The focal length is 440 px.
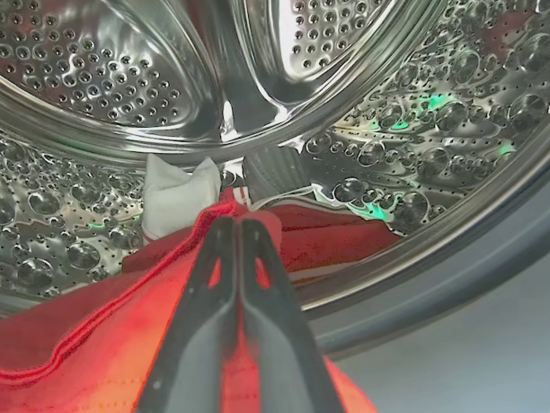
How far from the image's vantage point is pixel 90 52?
39.6cm

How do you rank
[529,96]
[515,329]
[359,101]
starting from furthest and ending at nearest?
[359,101] > [529,96] > [515,329]

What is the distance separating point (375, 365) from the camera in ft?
0.689

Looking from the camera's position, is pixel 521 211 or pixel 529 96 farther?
pixel 529 96

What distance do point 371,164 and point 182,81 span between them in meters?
0.202

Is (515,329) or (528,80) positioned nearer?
(515,329)

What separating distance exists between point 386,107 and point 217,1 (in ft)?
0.607

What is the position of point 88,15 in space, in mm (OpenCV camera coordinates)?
(-167, -172, 372)

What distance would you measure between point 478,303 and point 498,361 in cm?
2.8

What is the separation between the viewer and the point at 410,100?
407 mm

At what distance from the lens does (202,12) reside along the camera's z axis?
1.246ft

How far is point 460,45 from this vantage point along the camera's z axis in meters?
0.373

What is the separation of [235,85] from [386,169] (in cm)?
17.2

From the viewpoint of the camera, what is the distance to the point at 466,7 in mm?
369

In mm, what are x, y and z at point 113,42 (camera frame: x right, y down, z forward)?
(-151, -155, 393)

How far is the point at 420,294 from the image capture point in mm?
222

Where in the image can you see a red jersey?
[43, 386]

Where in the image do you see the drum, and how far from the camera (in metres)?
(16, 36), 0.370 metres

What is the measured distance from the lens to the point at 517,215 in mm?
203
